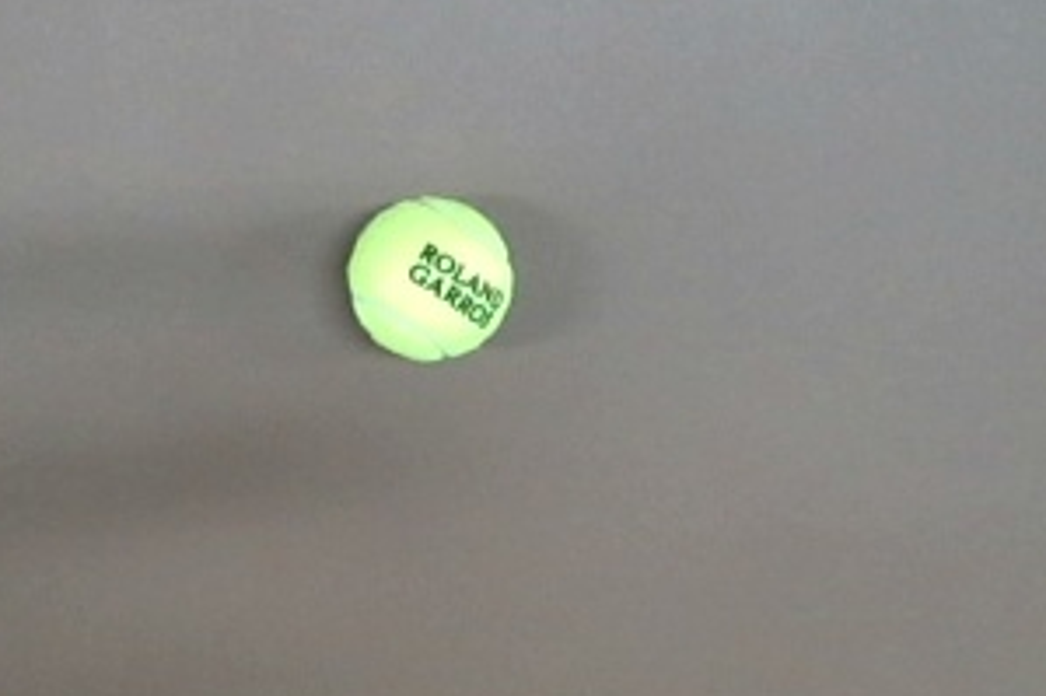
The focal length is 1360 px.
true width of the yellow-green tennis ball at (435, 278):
68 mm
